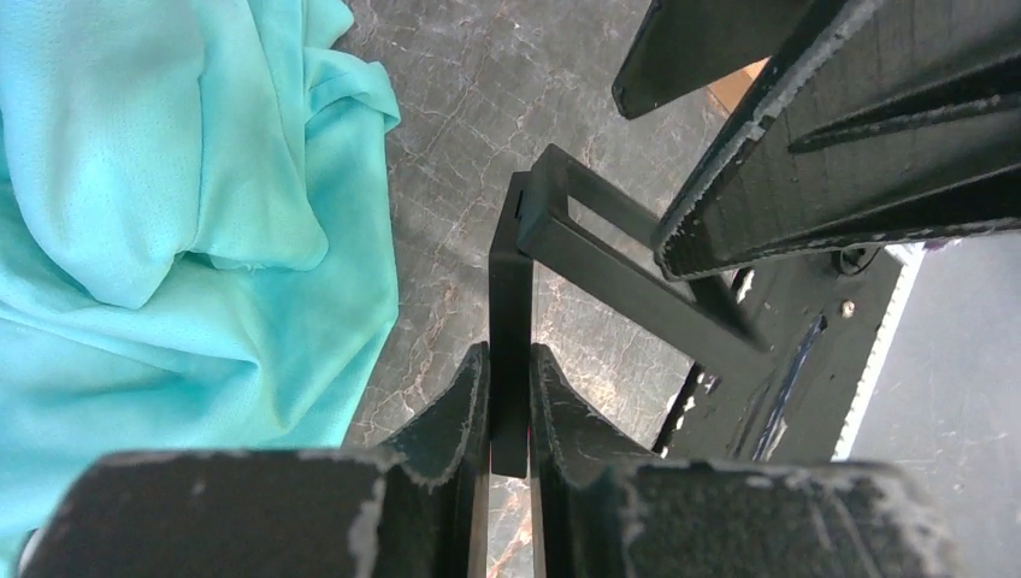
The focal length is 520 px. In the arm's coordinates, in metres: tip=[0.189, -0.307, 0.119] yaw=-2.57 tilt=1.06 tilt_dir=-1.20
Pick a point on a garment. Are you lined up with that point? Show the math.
Garment: at (200, 271)
Spot straight below the gripper: (440, 360)
Error right in the image ≈ -0.097 m
Error up in the image ≈ 0.033 m
Image right, in the arm's axes = (cos(yaw), sin(yaw)) = (cos(-2.57), sin(-2.57)) = (-0.841, -0.541)
Image up, in the arm's axes = (-sin(yaw), cos(yaw)) = (0.541, -0.841)
Move = error right × image right + error up × image up = -0.097 × (-0.841, -0.541) + 0.033 × (0.541, -0.841) = (0.099, 0.025) m
Target = tip + move = (0.189, -0.307) + (0.099, 0.025) = (0.288, -0.282) m
Length of the move = √(0.099² + 0.025²) = 0.102 m
Lined up (within 0.02 m)? 0.102 ≥ 0.02, so no
